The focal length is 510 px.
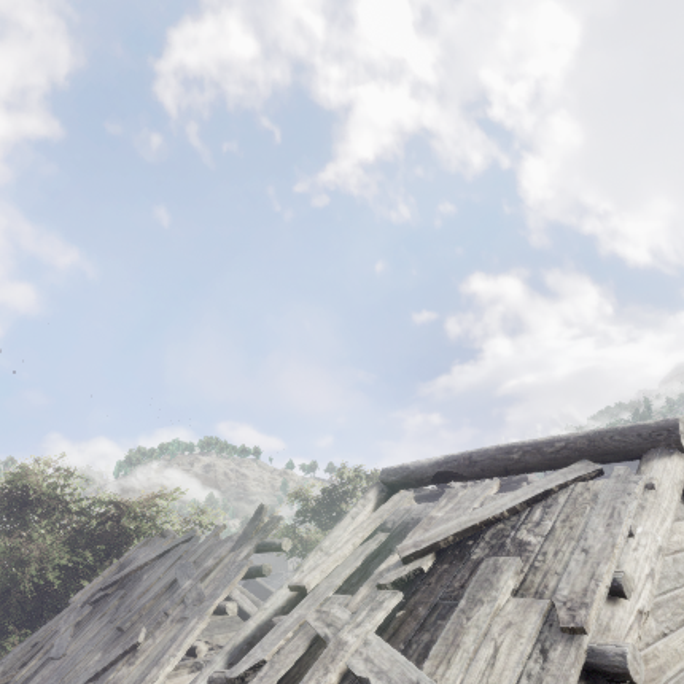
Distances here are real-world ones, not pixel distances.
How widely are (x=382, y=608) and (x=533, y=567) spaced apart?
4.92 feet

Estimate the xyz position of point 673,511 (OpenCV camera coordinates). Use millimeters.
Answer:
(3263, 1701, 4888)

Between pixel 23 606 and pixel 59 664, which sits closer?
pixel 59 664

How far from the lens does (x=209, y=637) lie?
1531cm

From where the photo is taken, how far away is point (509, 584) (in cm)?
441

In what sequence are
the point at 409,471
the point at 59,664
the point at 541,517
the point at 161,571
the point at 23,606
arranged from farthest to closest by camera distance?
the point at 23,606
the point at 161,571
the point at 59,664
the point at 409,471
the point at 541,517

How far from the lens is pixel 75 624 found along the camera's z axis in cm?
1216

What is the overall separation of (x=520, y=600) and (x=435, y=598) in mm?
980

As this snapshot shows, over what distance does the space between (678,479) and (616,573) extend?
71.0 inches

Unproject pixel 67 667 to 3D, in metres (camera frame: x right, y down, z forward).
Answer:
(-5.26, 6.35, 10.09)

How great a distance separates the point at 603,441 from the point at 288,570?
79.5 meters

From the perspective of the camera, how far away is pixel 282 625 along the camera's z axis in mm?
5762

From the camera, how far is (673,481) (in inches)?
203

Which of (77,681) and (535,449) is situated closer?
(535,449)

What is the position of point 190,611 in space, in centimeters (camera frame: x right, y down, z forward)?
(-265, 483, 914)

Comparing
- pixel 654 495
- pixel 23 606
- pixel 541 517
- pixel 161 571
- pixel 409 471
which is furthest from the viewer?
pixel 23 606

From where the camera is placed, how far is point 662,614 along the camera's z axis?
176 inches

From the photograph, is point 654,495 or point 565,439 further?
point 565,439

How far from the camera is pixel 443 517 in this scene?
21.1 feet

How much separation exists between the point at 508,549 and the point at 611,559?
1146mm

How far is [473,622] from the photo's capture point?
13.6 feet

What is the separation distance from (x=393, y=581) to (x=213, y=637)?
498 inches

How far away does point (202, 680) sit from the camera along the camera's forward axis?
614cm
